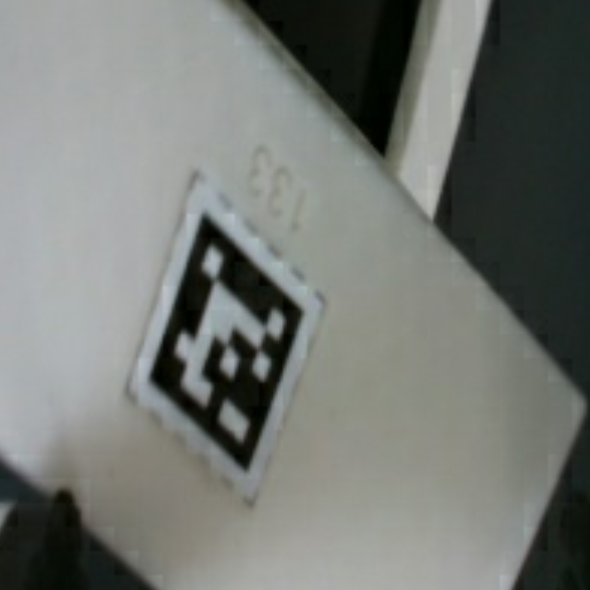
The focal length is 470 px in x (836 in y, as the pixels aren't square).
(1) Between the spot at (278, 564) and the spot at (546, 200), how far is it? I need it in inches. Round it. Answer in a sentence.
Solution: The vector from the spot at (546, 200) to the spot at (278, 564) has a length of 9in.
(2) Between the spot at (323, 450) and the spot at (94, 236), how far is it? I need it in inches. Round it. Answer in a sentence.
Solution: The vector from the spot at (94, 236) to the spot at (323, 450) has a length of 2in.
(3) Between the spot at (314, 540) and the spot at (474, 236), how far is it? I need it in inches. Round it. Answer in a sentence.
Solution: The vector from the spot at (474, 236) to the spot at (314, 540) has a length of 8in.
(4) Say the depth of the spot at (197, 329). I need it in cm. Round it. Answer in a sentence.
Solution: The spot at (197, 329) is at a depth of 8cm.
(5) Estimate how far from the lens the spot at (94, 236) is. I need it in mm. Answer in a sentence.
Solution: The z-distance from the camera to the spot at (94, 236) is 78mm.
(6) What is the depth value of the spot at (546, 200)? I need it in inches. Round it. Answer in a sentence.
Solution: The range from the camera to the spot at (546, 200) is 10in.
